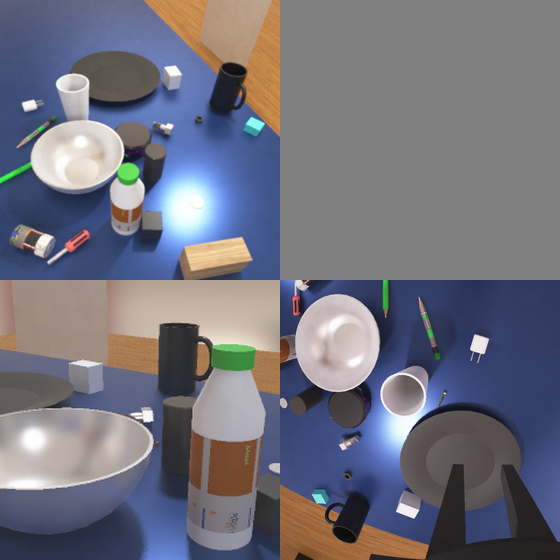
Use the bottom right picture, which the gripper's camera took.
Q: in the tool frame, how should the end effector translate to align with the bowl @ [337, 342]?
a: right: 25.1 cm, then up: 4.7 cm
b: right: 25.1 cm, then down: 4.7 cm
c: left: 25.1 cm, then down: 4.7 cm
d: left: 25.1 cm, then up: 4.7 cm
d

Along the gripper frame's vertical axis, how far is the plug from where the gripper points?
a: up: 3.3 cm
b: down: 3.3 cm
a

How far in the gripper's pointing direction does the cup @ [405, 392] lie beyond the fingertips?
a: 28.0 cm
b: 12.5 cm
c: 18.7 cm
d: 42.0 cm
a

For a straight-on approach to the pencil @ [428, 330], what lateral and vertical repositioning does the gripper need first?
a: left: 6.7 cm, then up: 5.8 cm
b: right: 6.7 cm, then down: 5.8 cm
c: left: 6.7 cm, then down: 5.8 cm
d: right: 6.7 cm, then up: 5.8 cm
a

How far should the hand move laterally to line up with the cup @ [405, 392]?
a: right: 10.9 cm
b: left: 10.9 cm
b

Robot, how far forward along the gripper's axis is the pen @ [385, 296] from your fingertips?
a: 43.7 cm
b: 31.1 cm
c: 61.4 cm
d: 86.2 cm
b

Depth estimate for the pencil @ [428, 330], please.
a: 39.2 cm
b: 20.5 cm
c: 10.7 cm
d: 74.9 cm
a

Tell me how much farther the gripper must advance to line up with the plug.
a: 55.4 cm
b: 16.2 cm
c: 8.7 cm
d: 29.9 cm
d

